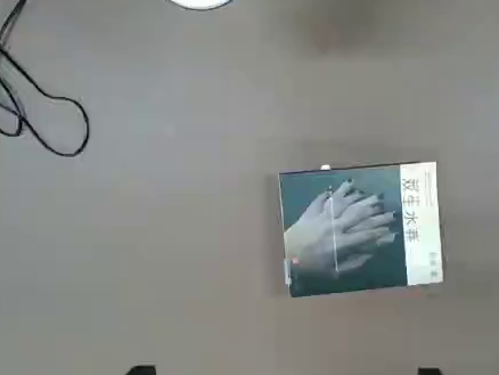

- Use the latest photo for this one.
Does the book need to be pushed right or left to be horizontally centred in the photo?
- Left
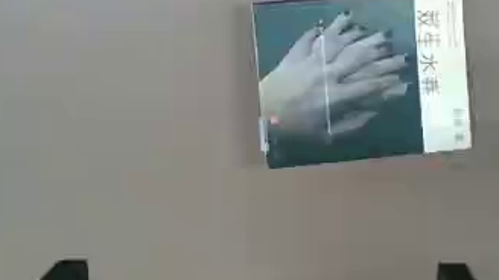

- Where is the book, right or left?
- Right
